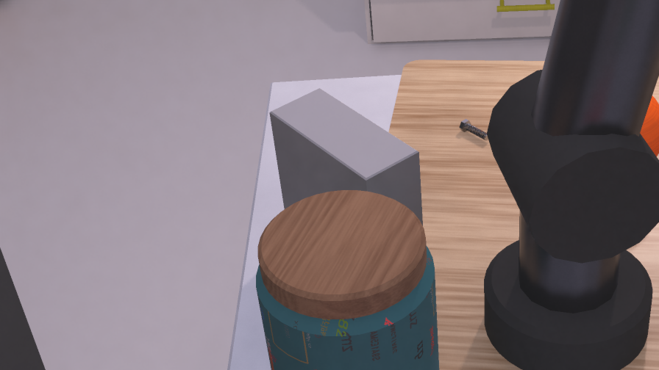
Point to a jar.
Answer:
(347, 285)

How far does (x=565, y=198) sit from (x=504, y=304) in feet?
0.30

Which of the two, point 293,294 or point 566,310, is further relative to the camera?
point 566,310

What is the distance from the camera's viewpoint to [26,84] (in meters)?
2.08

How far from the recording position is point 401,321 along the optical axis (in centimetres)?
47.1

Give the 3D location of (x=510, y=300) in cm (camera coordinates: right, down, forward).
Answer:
(9.5, 6.1, 56.0)

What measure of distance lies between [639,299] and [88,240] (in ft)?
4.09

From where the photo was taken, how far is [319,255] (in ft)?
1.57

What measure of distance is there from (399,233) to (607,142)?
0.334 feet

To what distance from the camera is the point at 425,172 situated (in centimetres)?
71.2

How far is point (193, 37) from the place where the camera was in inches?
85.24

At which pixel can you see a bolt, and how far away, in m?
(472,129), 0.737 m

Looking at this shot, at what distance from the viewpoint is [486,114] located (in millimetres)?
759

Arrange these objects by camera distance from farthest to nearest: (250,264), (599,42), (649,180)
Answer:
(250,264) > (649,180) > (599,42)

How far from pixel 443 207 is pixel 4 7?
1.89 metres

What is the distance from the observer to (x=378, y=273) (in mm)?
466

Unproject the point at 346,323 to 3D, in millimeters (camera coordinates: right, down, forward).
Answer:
(8, 60, 466)

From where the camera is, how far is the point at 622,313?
1.786 ft
